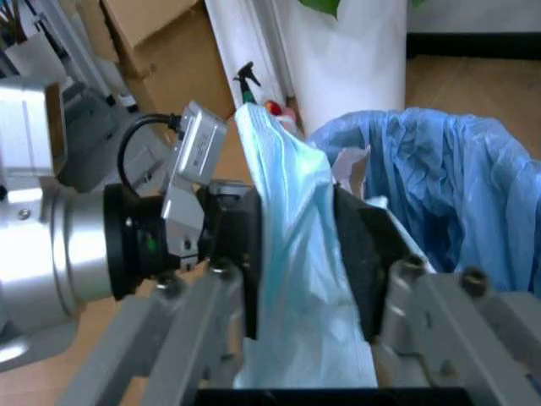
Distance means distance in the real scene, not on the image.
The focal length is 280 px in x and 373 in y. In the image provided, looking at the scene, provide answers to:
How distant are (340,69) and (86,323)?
3.184 feet

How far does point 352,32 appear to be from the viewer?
686mm

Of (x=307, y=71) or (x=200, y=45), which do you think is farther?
(x=200, y=45)

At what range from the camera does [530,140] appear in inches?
26.61

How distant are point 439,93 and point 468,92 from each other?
0.259ft

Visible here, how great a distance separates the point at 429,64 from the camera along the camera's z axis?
1.005 meters

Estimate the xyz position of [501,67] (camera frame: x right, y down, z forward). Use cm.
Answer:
(74.1, -33.2, 86.1)

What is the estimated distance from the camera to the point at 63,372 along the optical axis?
78.4 cm

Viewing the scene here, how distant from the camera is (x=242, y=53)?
1024mm

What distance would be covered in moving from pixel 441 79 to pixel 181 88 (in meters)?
0.991

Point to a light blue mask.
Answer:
(292,280)

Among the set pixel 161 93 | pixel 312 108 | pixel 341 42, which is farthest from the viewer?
pixel 161 93

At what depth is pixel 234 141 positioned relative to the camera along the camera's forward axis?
1.202 metres

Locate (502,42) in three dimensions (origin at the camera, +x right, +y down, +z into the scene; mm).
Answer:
(746, -392, 864)

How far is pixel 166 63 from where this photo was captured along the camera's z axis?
107.1 cm

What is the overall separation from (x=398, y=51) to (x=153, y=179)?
105.6cm

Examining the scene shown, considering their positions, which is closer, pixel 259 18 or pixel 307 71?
pixel 307 71

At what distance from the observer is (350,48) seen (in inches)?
27.82
